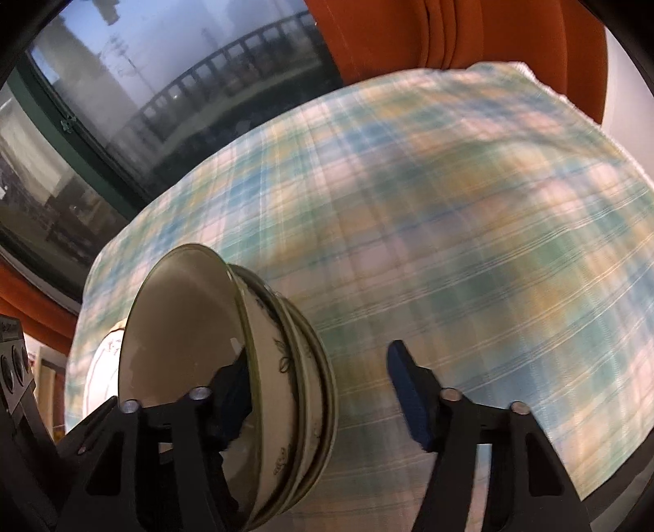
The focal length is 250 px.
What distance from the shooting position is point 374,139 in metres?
0.27

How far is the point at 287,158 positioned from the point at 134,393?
0.32 metres

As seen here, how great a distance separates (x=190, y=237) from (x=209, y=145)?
16.65 inches

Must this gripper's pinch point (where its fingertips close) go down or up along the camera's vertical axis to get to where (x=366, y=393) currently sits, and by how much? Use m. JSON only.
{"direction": "down", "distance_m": 0.034}

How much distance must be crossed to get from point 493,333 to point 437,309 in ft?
0.14

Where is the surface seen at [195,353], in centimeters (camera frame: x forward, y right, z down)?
(12.7, -7.4, 4.2)

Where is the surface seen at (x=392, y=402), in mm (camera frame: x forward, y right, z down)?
(137, 41, 74)

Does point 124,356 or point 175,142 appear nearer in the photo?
point 124,356

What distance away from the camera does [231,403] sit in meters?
0.07

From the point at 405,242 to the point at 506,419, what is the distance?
148 mm

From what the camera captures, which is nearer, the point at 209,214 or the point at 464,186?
the point at 464,186

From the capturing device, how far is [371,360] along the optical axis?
0.15 meters

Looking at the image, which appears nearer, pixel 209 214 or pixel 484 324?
pixel 484 324

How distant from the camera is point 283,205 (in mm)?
261

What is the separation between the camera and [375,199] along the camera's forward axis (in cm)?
21.8

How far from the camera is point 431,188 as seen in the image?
20.0 centimetres

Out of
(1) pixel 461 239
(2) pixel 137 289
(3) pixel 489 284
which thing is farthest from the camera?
(2) pixel 137 289

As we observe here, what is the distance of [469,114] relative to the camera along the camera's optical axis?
236 mm

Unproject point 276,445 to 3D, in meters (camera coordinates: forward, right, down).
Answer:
(0.062, -0.014, 0.049)

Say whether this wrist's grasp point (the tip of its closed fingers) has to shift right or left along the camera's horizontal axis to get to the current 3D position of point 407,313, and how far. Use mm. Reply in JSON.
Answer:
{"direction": "right", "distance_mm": 53}

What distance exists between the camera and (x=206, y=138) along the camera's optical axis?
0.55 metres

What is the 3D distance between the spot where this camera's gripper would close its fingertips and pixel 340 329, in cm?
4.4

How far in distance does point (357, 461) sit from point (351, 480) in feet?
0.05

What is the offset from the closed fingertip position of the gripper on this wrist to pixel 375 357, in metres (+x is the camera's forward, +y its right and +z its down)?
(0.025, 0.031, 0.013)

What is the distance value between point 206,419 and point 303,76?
26.30 inches

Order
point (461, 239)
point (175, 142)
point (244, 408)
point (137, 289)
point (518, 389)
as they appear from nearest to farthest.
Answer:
point (244, 408), point (518, 389), point (461, 239), point (137, 289), point (175, 142)

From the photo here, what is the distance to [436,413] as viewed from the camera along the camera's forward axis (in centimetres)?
6.7
